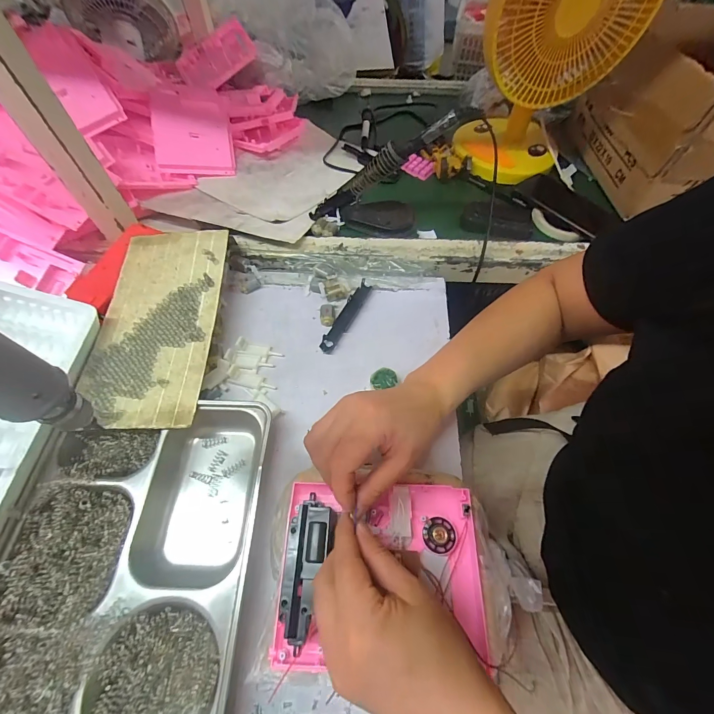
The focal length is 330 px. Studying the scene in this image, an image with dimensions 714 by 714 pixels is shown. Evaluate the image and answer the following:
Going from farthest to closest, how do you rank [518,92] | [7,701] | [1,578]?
[518,92] → [1,578] → [7,701]

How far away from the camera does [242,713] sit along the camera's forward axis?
26.4cm

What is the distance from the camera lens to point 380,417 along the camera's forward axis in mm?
249

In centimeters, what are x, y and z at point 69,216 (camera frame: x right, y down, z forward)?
(-39.1, -19.1, 45.5)

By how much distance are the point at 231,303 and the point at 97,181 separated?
0.714 ft

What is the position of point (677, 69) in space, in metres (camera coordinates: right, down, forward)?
(0.427, -0.383, 0.446)

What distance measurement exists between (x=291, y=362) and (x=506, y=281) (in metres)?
0.36

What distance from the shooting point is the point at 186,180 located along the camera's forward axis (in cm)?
59.0

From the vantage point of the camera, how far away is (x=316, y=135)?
2.207ft

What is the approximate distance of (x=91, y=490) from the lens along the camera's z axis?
1.046 ft

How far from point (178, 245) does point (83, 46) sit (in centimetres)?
39.7

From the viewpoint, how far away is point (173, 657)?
26.3cm

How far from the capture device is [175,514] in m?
0.33

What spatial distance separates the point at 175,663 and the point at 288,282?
0.42m

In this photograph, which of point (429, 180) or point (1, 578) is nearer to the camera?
point (1, 578)

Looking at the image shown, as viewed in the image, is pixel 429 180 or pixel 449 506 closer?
pixel 449 506

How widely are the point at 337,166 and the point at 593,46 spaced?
1.327 ft

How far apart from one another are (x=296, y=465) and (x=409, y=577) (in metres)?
0.18

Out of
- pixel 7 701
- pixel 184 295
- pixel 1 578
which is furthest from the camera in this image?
pixel 184 295

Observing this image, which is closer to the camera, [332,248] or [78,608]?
[78,608]

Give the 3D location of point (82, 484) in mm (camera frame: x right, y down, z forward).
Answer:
(-262, 122, 318)

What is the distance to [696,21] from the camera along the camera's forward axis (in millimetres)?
550

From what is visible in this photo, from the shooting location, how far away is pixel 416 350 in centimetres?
43.2
